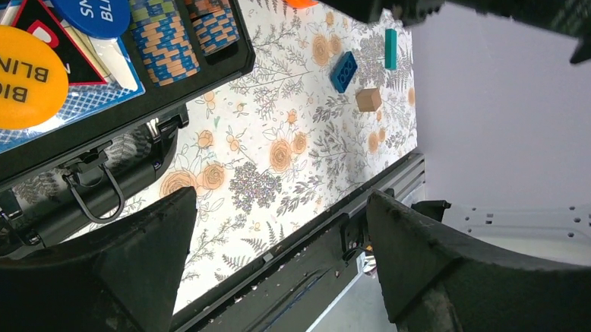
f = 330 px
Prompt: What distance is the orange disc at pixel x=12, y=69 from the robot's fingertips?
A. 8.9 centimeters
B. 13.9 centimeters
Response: B. 13.9 centimeters

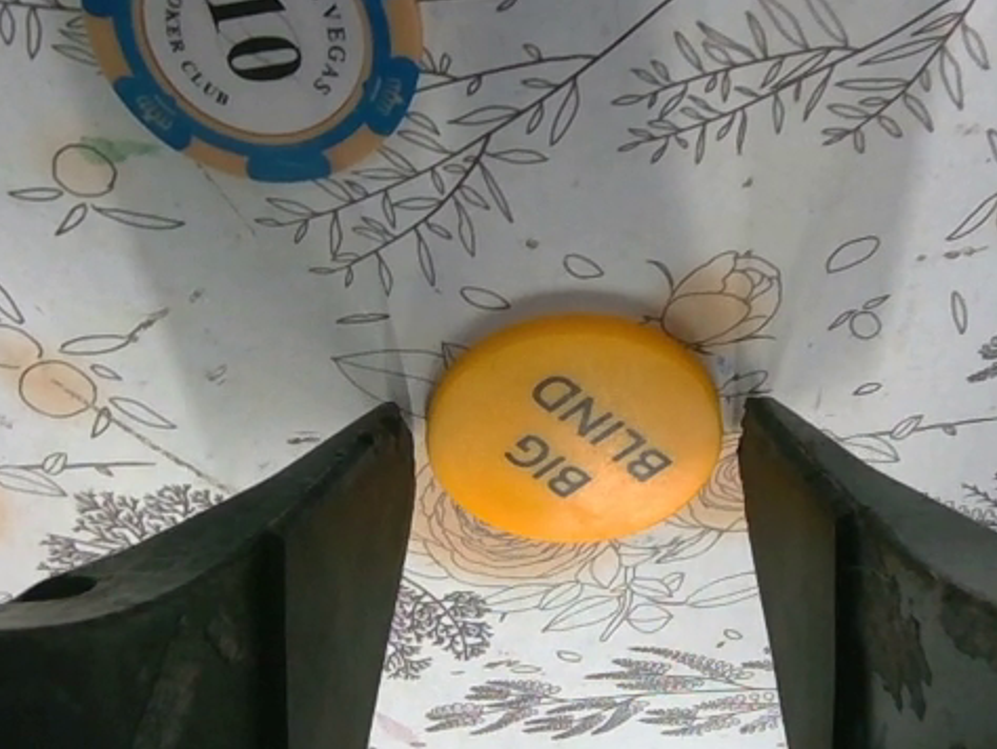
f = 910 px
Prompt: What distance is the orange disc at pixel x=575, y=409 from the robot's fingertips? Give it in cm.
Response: 0.8 centimeters.

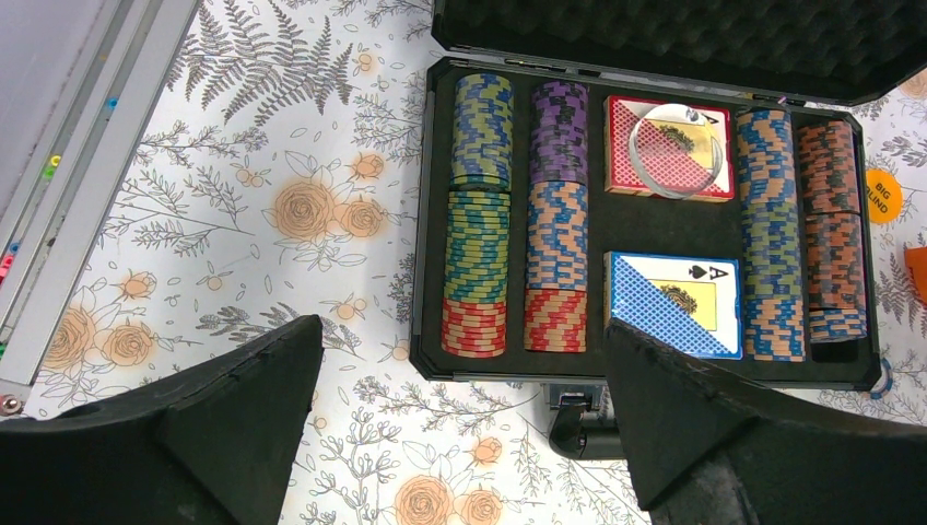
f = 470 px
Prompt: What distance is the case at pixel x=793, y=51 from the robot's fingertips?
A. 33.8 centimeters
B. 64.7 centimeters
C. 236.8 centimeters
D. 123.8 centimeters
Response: A. 33.8 centimeters

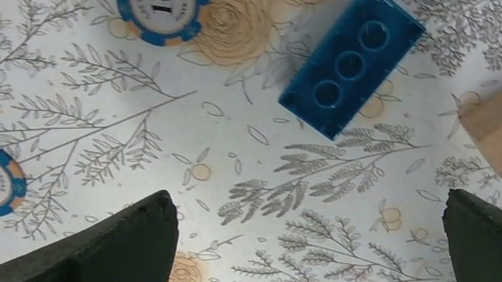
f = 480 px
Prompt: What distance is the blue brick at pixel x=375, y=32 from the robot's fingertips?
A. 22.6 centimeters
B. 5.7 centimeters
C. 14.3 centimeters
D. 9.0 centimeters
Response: D. 9.0 centimeters

